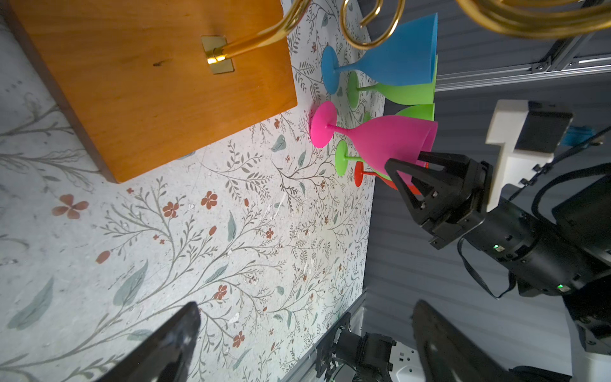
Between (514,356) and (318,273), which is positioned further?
(514,356)

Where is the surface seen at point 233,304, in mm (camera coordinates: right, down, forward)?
(-83, 123, 247)

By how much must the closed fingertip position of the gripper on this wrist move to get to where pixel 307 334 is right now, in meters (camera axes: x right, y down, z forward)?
(0.004, 0.214, 0.325)

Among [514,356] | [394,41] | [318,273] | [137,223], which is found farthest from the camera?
[514,356]

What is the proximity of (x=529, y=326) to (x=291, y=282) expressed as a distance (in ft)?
2.39

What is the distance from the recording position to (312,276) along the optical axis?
0.42 meters

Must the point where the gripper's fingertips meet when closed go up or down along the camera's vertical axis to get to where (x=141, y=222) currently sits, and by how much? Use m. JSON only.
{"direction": "up", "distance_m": 0.028}

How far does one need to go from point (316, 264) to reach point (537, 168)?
0.34m

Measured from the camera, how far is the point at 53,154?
4.73 inches

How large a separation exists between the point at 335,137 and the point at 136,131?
36.2 cm

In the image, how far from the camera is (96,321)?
143mm

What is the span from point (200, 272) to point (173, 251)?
37 mm

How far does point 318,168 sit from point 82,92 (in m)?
0.31

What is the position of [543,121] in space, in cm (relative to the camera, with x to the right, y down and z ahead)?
(18.5, -5.1, 16.6)

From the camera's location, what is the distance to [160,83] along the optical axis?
0.14 metres

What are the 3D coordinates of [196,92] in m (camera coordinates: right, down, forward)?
(-0.084, -0.071, 0.166)

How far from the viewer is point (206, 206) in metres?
0.20

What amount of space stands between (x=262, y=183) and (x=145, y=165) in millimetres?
137

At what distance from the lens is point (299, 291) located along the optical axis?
0.38 metres

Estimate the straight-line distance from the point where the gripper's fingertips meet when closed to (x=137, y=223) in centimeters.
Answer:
14.2

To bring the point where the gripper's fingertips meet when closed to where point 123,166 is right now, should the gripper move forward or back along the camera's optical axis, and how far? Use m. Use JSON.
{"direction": "forward", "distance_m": 0.037}

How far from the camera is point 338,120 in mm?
451

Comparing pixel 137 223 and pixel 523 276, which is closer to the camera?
pixel 137 223

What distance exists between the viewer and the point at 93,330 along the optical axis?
142mm

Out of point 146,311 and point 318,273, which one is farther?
point 318,273

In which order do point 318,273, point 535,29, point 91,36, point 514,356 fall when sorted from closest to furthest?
point 535,29, point 91,36, point 318,273, point 514,356

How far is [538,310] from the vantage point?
0.59 metres
